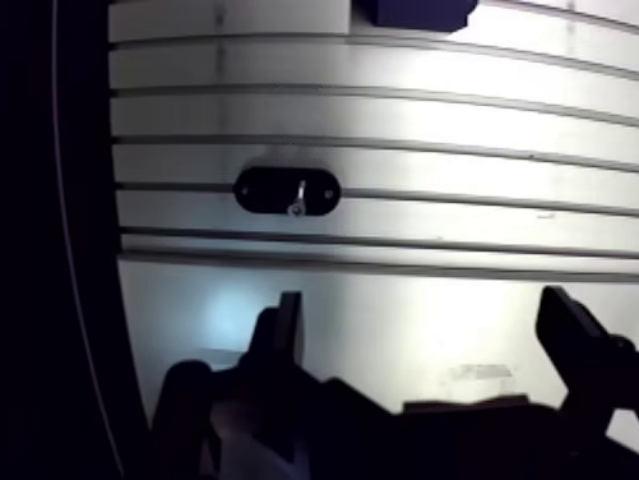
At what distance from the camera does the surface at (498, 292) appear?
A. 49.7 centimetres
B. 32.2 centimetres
A. 49.7 centimetres
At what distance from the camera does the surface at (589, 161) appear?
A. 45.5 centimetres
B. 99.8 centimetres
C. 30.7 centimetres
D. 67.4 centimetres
A. 45.5 centimetres
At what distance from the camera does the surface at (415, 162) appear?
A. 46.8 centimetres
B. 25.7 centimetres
A. 46.8 centimetres
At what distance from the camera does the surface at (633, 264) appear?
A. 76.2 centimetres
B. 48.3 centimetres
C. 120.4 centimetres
B. 48.3 centimetres
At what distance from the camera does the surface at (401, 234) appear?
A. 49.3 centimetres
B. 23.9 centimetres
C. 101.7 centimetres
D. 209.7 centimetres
A. 49.3 centimetres
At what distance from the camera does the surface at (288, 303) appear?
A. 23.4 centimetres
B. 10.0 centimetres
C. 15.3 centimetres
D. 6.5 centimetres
C. 15.3 centimetres
